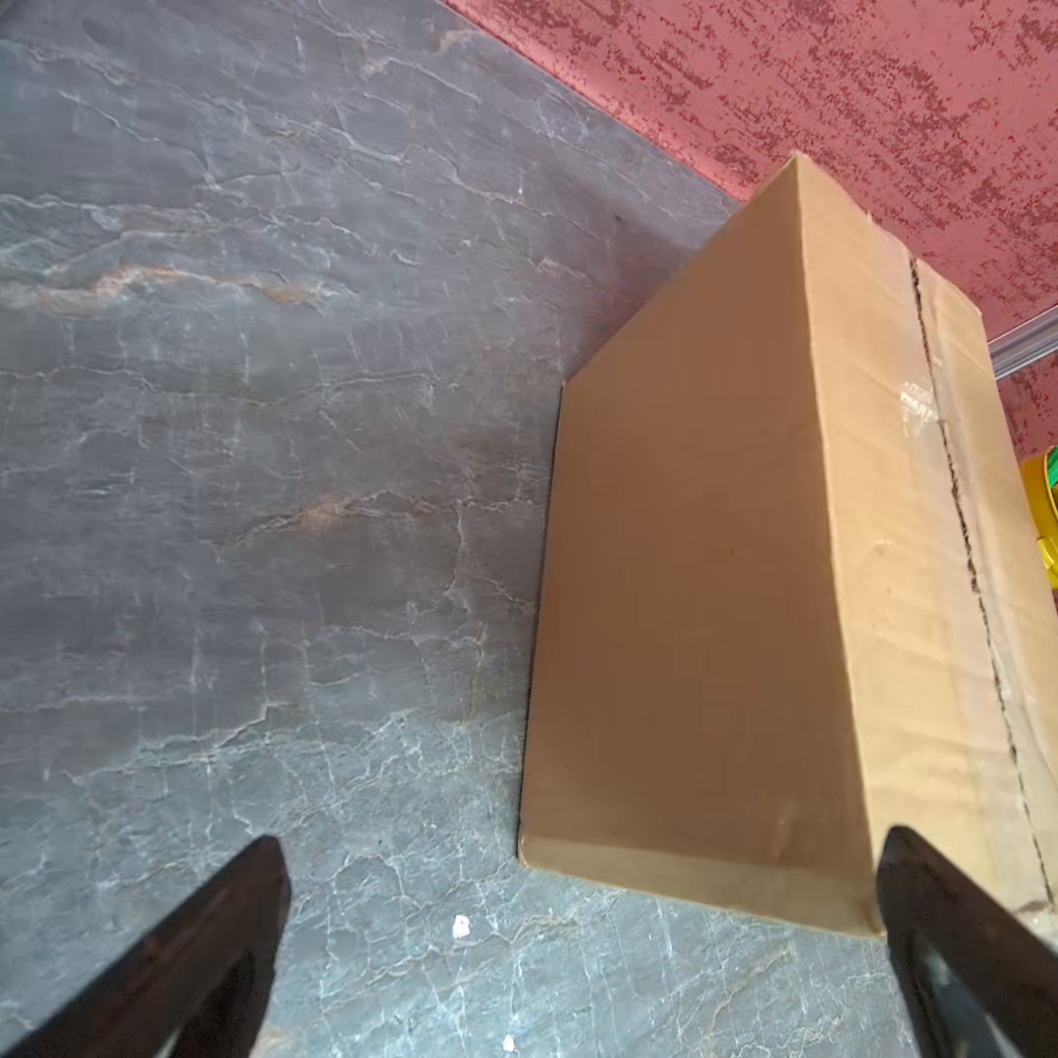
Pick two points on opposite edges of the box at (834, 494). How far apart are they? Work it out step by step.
Real span ≈ 22.7 cm
Opposite edges: (829, 929), (839, 187)
Span in the image = √((839 - 829)² + (929 - 187)²) = 742 px
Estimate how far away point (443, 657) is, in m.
0.257
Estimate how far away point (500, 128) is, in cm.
38.5
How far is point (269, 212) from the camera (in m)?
0.278
